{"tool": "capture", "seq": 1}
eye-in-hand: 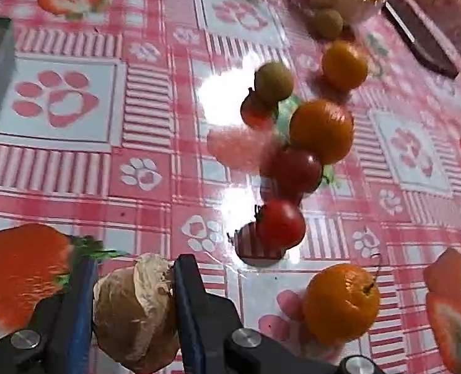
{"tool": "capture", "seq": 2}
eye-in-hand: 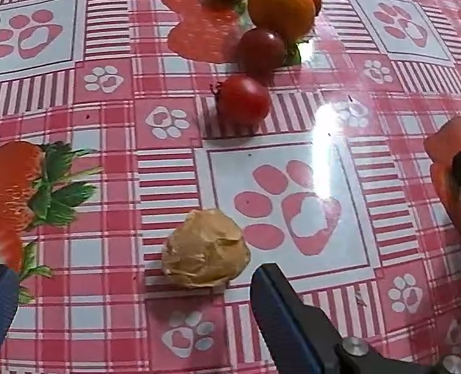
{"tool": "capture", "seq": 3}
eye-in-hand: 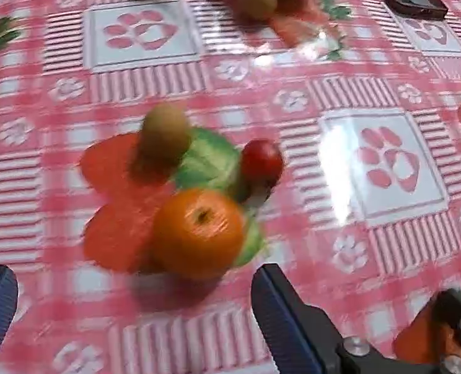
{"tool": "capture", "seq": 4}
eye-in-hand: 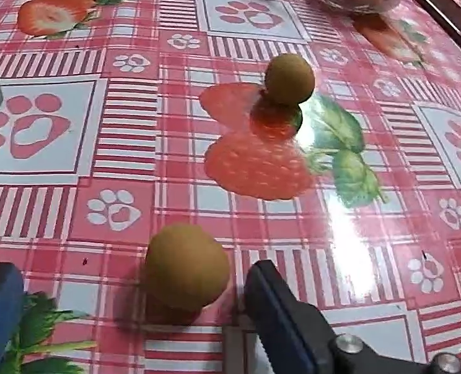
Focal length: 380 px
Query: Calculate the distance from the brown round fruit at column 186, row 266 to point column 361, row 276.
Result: about 7.3 centimeters
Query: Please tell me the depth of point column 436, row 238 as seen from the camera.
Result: about 15.5 centimeters
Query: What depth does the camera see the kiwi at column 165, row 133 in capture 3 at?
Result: about 17.1 centimeters
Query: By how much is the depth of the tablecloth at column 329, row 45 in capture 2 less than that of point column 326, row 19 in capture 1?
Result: 9.3 centimeters
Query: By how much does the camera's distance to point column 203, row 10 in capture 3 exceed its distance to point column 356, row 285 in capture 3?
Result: about 7.9 centimeters
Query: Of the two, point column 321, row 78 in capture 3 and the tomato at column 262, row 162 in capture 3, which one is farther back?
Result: point column 321, row 78 in capture 3
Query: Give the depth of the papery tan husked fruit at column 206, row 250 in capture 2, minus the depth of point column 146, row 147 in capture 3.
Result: -5.0 centimeters
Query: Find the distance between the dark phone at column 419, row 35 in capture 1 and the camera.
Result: about 40.9 centimeters
